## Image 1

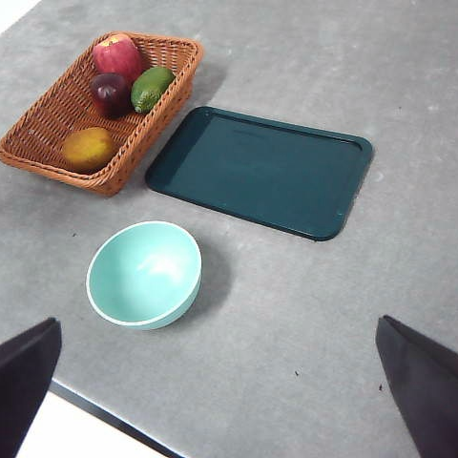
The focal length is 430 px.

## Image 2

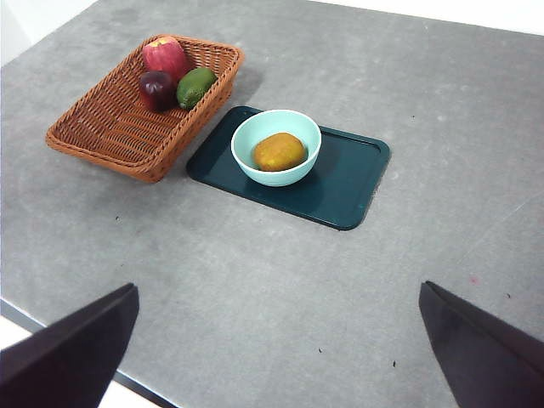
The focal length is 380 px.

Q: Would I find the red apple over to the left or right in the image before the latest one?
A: Left.
